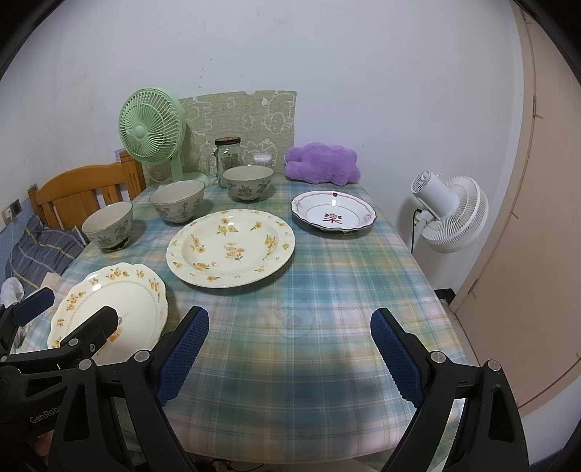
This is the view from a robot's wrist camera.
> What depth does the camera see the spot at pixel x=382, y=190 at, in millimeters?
Approximately 753 mm
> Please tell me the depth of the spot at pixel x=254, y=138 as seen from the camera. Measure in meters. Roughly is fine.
Approximately 0.64 m
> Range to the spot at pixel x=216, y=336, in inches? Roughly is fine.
Approximately 9 in
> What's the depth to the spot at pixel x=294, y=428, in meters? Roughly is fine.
Approximately 0.16 m
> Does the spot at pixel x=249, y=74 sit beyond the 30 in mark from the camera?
No
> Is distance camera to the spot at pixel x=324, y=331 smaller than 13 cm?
No
